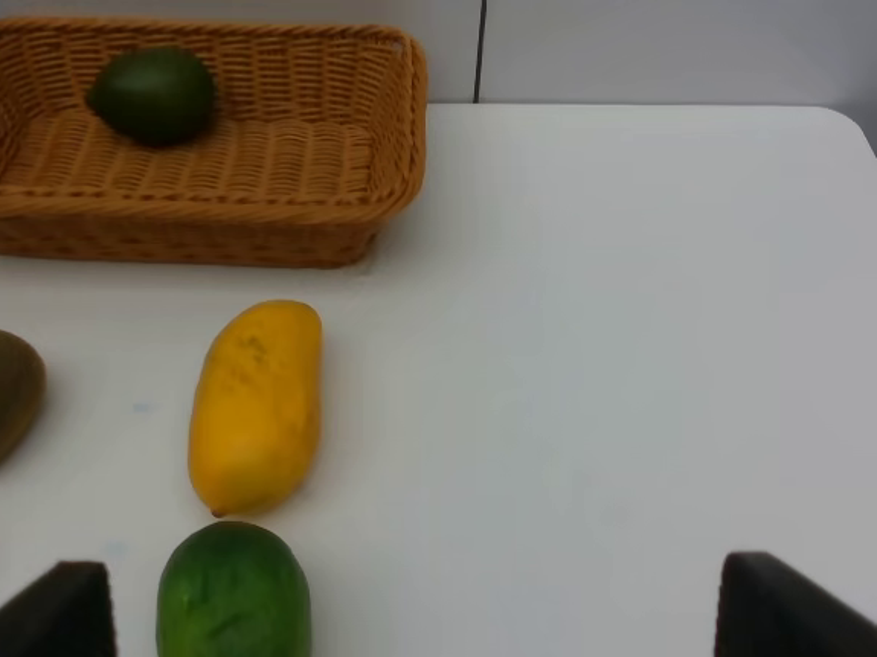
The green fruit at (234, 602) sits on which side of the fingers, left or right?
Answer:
To grasp the green fruit at (234, 602), the jaws have to slide left.
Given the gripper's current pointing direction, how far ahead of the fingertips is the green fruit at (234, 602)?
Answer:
The fingertips would draw even with the green fruit at (234, 602) after a forward move of 0.173 meters.
